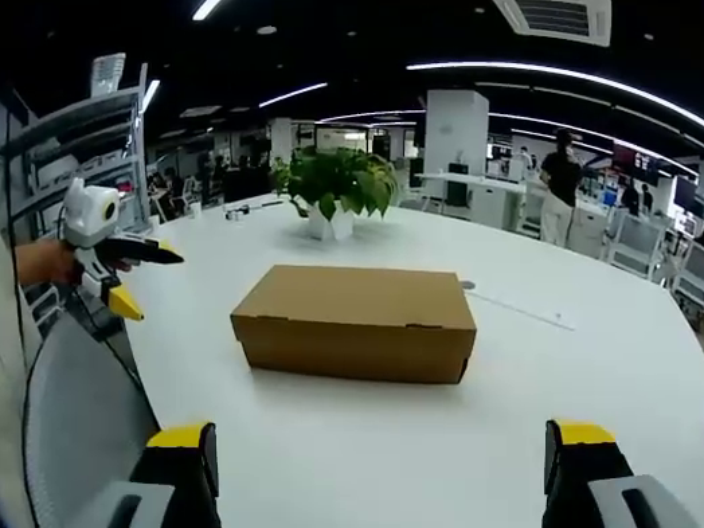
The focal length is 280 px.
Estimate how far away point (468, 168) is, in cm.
486.6
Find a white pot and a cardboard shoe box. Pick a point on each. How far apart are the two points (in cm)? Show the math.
White pot: at (320, 229), depth ≈ 83.1 cm
Cardboard shoe box: at (344, 323), depth ≈ 31.1 cm
Gap in the image plane ≈ 28.3 cm
Depth gap = 83.1 - 31.1 = 52.0 cm
Distance = √(gap in the image plane² + depth gap²) = √(28.3² + 52.0²) = 59.2 cm
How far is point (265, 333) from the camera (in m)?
0.330
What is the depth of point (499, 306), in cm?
52.3
